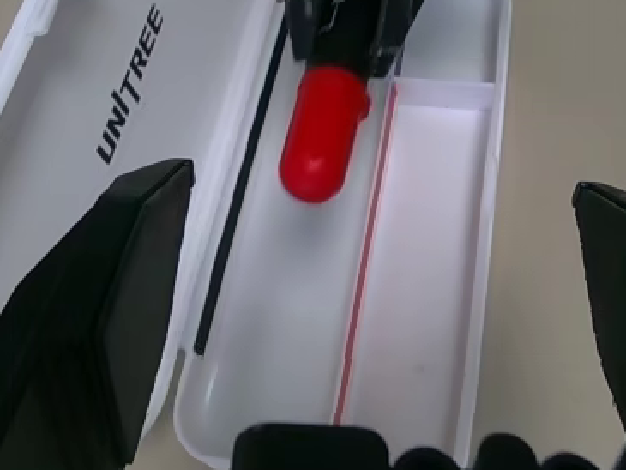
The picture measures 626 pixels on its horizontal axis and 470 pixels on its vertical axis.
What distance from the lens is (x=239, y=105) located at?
24.7 cm

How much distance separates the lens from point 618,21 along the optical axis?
244 millimetres

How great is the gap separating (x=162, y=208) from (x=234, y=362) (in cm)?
12.5

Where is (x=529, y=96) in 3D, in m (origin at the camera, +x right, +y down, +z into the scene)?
(0.079, -0.050, 0.241)

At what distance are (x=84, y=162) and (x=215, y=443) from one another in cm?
9.3

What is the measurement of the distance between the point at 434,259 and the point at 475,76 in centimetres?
7.4

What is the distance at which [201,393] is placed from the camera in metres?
0.22

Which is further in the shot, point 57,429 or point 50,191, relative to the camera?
point 50,191

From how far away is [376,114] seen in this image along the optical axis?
0.24 meters

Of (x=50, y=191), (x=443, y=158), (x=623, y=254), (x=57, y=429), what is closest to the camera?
(x=57, y=429)

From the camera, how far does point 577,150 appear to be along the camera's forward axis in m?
0.23

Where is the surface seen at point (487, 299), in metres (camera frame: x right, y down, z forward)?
(0.056, 0.020, 0.217)

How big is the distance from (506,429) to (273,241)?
9.6 cm

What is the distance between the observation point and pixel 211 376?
222 millimetres

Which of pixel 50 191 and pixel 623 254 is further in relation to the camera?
pixel 50 191

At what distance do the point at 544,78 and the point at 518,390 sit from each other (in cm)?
11.3

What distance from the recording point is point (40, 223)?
0.589 ft

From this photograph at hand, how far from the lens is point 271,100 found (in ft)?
0.85

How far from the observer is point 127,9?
0.20 meters

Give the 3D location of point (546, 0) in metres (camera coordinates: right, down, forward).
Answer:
(0.092, -0.092, 0.255)

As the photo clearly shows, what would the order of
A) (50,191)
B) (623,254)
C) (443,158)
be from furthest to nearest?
(443,158)
(50,191)
(623,254)
